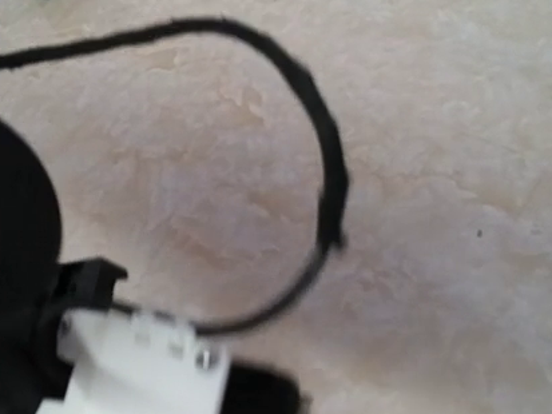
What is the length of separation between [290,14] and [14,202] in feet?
1.43

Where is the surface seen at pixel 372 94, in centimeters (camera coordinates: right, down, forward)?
(6.8, -8.0, 47.8)

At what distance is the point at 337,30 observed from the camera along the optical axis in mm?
532

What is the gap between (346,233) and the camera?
0.41m

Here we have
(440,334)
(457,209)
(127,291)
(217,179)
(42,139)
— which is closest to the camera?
(440,334)

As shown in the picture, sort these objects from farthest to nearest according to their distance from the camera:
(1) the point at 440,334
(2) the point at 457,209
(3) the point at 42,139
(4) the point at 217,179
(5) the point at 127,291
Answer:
(3) the point at 42,139 → (4) the point at 217,179 → (5) the point at 127,291 → (2) the point at 457,209 → (1) the point at 440,334

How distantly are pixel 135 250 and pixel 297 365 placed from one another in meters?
0.15

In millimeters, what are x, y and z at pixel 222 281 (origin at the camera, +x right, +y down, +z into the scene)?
(-33, 46, 421)

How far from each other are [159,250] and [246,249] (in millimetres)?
63

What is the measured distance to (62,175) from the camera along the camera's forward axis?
20.90 inches

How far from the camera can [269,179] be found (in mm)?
460

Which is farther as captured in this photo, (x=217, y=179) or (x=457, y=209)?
(x=217, y=179)

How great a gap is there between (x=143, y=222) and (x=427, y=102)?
0.21 metres

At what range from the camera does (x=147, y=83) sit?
1.859ft

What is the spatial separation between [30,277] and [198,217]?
0.30m

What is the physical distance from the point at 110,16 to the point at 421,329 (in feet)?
1.50

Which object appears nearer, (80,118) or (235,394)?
(235,394)

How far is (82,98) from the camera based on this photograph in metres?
0.58

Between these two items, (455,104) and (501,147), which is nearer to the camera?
(501,147)

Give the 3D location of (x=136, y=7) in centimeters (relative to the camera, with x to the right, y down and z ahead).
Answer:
(-13.5, -19.7, 64.8)

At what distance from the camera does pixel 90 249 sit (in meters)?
0.47

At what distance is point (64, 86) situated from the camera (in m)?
0.61

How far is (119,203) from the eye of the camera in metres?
0.49
